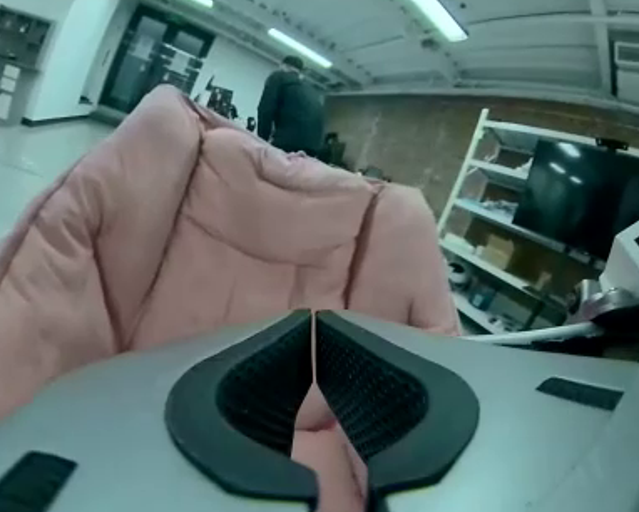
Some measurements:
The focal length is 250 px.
| the point at (502, 138) range from camera | 7.0 feet |
| the point at (348, 260)/the point at (467, 223) closer to camera | The point at (348, 260) |
| farther from camera (the point at (89, 332) vs the point at (158, 233)) | The point at (158, 233) |
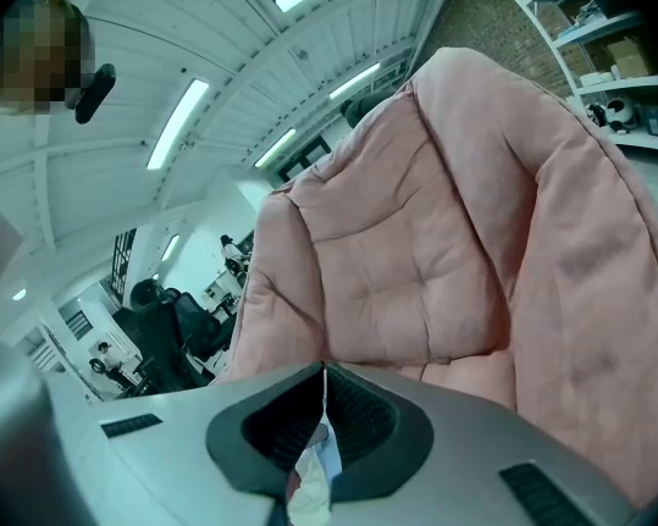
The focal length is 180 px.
| the point at (182, 375) range from camera | 2.6 feet |
| the point at (487, 233)/the point at (252, 172) closer to camera | The point at (487, 233) |
| farther from camera (the point at (181, 375) vs the point at (215, 200)) | The point at (215, 200) |
